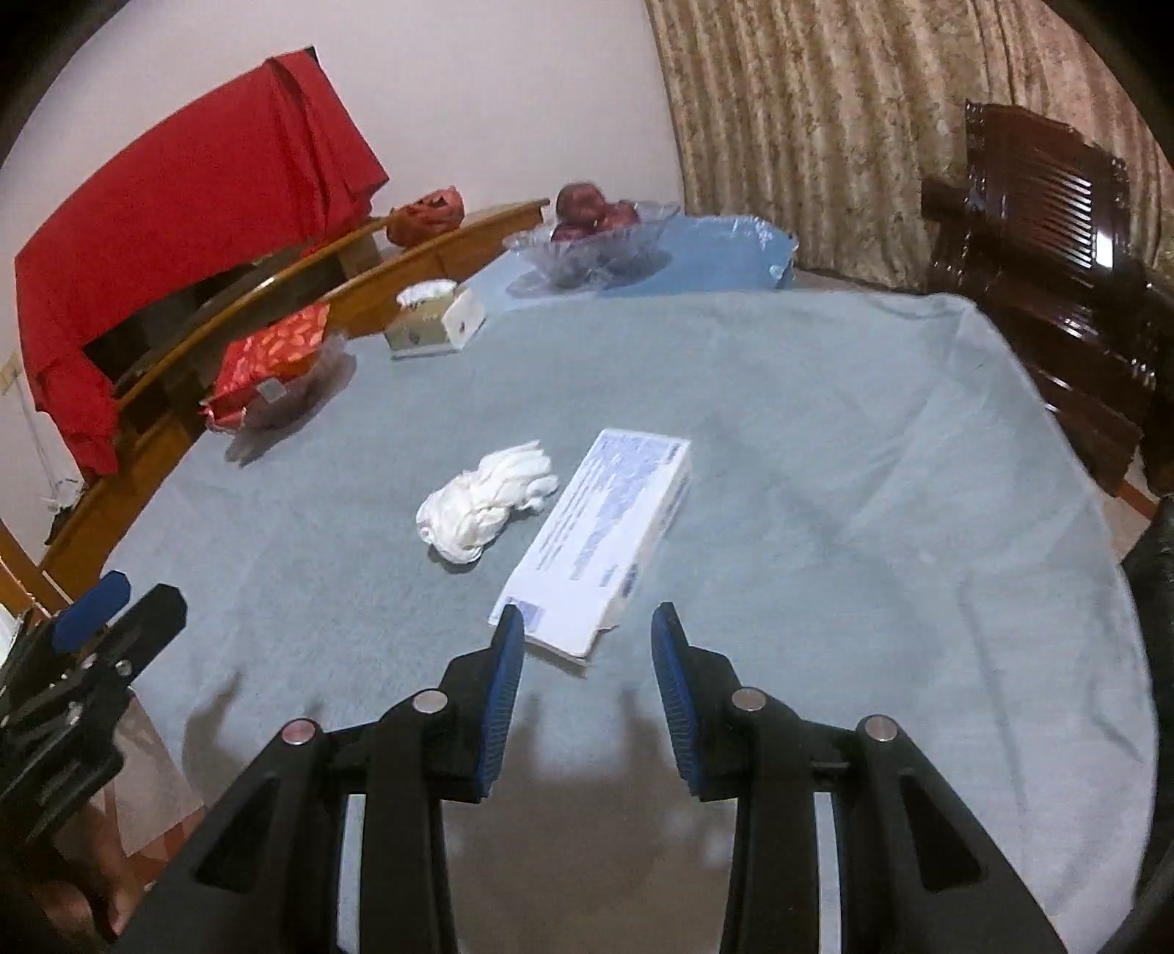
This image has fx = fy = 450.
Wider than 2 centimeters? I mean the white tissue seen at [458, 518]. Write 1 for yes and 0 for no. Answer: 1
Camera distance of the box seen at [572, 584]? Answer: 20.5 centimeters
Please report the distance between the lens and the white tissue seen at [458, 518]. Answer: 25.7 centimeters
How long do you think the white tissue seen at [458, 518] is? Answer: 9.4 centimeters
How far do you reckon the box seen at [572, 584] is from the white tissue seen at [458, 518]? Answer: 9.1 centimeters
